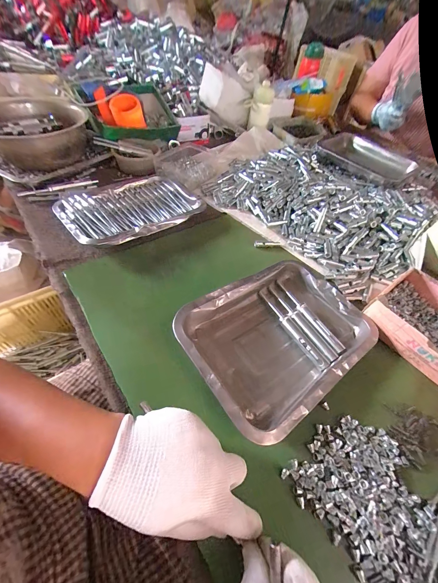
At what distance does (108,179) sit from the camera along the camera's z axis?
23.73 inches

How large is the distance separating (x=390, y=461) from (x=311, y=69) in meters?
1.351

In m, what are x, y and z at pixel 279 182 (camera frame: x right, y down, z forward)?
(0.140, -0.255, 0.564)

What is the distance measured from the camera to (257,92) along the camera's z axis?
0.731 m

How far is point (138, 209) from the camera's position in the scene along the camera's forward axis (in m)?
0.509

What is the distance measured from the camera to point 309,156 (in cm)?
68.2

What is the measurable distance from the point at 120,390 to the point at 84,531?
0.159 meters

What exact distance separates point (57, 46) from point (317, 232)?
1321 millimetres

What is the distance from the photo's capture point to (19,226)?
3.916ft

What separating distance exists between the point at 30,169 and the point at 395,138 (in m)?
1.166

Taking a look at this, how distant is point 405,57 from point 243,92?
1.988 feet

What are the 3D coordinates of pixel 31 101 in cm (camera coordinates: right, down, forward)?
(-42.9, -43.6, 55.2)

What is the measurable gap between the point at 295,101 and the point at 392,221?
639mm

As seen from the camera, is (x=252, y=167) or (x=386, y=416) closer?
(x=386, y=416)

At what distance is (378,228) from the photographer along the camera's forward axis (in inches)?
19.66

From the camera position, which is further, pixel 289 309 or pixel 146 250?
pixel 146 250

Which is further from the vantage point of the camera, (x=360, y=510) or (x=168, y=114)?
(x=168, y=114)

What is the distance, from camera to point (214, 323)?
345mm

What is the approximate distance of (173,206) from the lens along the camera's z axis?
20.93 inches

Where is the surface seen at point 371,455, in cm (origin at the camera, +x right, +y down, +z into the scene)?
(16.8, 18.0, 26.6)

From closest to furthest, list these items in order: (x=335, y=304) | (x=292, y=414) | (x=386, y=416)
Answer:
(x=292, y=414) < (x=386, y=416) < (x=335, y=304)

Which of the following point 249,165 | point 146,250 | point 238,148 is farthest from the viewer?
point 238,148

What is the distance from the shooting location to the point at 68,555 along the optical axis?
250 millimetres
